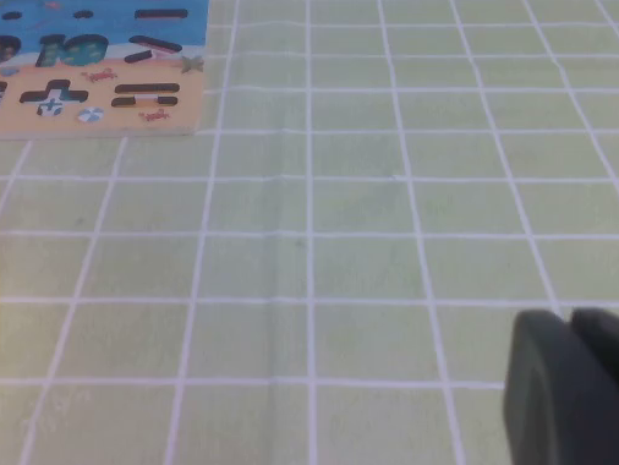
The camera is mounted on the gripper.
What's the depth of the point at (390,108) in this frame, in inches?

14.5 in

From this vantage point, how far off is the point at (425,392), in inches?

9.6 in

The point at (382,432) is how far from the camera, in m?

0.234 m

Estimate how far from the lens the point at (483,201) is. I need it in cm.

31.4 cm

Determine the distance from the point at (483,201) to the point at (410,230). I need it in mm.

36 mm

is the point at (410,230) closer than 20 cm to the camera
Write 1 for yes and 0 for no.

0

